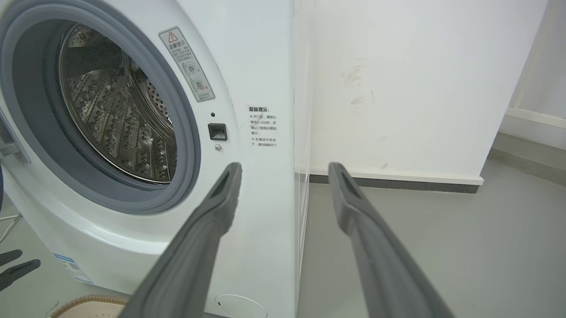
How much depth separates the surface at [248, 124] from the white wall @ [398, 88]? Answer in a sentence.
The white wall @ [398, 88] is 501 millimetres farther back.

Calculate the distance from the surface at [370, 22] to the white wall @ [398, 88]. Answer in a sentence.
It's about 237 millimetres.

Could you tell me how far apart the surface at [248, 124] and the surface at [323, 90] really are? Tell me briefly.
Roughly 621 millimetres.

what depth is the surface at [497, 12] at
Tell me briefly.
About 592 millimetres from the camera.

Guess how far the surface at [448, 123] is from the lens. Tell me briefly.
Around 762 millimetres.

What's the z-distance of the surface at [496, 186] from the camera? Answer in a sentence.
I'd say 897 millimetres.

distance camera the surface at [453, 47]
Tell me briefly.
About 657 millimetres.

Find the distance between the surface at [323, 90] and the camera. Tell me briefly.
Looks like 797 millimetres.

